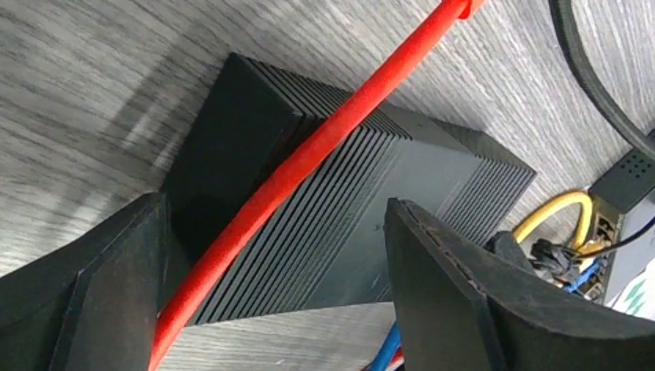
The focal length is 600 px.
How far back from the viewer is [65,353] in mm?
77

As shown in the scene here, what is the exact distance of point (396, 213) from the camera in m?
0.132

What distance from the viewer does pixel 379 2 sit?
163 millimetres

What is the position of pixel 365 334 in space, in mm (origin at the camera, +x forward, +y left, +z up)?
(301, -18, -72)

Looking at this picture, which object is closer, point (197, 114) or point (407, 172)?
point (197, 114)

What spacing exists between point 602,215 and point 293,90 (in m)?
0.300

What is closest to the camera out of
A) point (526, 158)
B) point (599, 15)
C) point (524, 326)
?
point (524, 326)

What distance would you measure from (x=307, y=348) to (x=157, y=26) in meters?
0.184

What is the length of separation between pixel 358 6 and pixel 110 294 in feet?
0.333

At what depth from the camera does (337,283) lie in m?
0.187

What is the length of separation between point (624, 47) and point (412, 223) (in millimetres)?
215

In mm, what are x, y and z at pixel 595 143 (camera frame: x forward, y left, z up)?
(334, -146, 24)

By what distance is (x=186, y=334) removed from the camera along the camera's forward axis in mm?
207

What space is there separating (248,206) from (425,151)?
64 mm

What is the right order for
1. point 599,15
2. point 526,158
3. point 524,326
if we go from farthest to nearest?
point 526,158
point 599,15
point 524,326

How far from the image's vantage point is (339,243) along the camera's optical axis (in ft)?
0.567

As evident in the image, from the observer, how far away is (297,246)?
159 mm

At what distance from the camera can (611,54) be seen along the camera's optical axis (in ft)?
0.907

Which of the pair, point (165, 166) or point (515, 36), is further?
point (515, 36)

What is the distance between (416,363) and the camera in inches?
4.51

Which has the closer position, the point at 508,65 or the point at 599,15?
the point at 508,65

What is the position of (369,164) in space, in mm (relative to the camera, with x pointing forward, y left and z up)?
(158, -11, 6)
